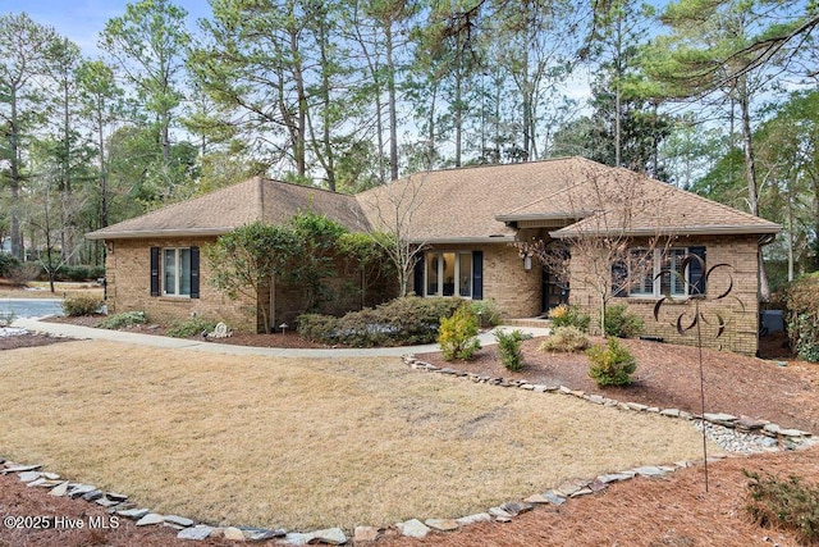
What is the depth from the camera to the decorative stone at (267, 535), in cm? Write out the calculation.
Edges: (243, 533), (286, 533)
Actual size parallel to the image plane ≈ 30.0 cm
Apparent size = 286 − 243 = 43 px
Focal length ≈ 480 px
Distance from the camera = focal length × actual size / apparent size = 480 × 30.0 / 43 = 334.9 cm
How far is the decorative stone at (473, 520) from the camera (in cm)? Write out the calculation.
Edges: (457, 522), (490, 515)
Actual size parallel to the image plane ≈ 25.7 cm
Apparent size = √((490 − 457)² + (522 − 515)²) = 34 px
Distance from the camera = focal length × actual size / apparent size = 480 × 25.7 / 34 = 362.8 cm
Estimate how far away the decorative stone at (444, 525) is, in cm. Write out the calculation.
Edges: (426, 524), (459, 524)
Actual size parallel to the image plane ≈ 25.1 cm
Apparent size = 459 − 426 = 33 px
Distance from the camera = focal length × actual size / apparent size = 480 × 25.1 / 33 = 365.1 cm
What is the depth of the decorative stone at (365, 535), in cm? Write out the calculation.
Edges: (353, 533), (379, 533)
Actual size parallel to the image plane ≈ 18.5 cm
Apparent size = 379 − 353 = 26 px
Distance from the camera = focal length × actual size / apparent size = 480 × 18.5 / 26 = 341.5 cm
